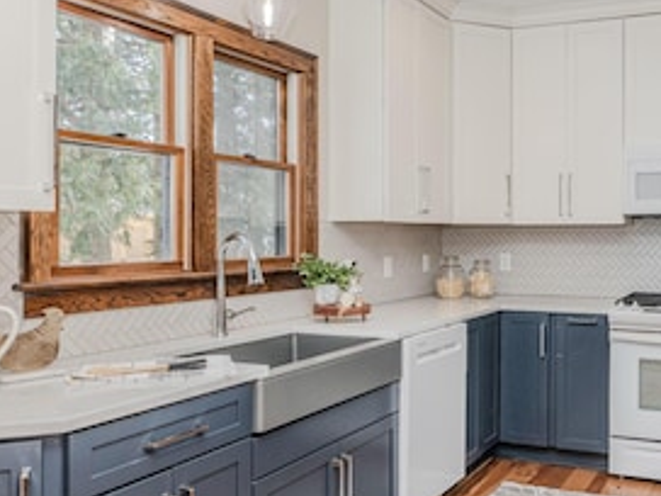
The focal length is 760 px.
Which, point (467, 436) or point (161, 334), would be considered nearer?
point (161, 334)

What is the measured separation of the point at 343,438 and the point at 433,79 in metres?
2.14

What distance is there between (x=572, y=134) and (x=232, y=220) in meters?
2.00

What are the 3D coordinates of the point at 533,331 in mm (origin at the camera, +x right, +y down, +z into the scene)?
(1083, 447, 3907)

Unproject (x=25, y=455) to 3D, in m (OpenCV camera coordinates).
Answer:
(-0.62, 0.44, 1.78)

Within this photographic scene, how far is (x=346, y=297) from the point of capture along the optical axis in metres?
3.50

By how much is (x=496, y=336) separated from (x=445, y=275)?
0.62m

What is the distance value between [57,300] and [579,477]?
260cm

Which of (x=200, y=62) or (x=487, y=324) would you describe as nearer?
(x=200, y=62)

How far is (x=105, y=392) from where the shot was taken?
2.03 metres

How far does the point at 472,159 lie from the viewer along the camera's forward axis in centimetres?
429

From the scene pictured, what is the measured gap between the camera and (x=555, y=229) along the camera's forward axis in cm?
450

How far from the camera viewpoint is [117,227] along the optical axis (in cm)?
283

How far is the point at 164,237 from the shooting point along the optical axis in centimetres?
300

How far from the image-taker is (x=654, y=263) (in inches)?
164

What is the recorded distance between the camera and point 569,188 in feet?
13.5

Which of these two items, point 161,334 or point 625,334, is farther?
point 625,334

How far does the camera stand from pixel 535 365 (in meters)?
3.91

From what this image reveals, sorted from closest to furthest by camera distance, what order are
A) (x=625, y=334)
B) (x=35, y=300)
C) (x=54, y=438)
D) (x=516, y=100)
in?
(x=54, y=438)
(x=35, y=300)
(x=625, y=334)
(x=516, y=100)

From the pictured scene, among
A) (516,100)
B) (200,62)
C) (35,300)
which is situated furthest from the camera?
(516,100)

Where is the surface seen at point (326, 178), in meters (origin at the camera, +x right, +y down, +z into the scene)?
(0.00, -0.34, 3.75)

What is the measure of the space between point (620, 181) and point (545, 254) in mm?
758

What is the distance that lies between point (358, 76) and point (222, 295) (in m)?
1.36
